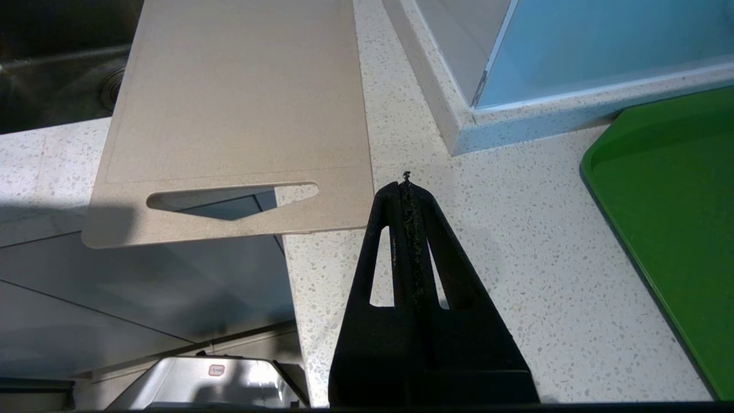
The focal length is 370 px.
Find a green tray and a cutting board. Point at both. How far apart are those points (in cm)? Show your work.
Green tray: at (671, 201), depth ≈ 36.3 cm
Cutting board: at (241, 103), depth ≈ 38.2 cm
Gap in the image plane ≈ 44.5 cm
Depth gap = 38.2 - 36.3 = 1.9 cm
Straight-line distance = √(gap in the image plane² + depth gap²) = √(44.5² + 1.9²) = 44.5 cm
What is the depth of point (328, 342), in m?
0.273
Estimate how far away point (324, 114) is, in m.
0.378
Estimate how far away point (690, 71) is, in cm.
38.5
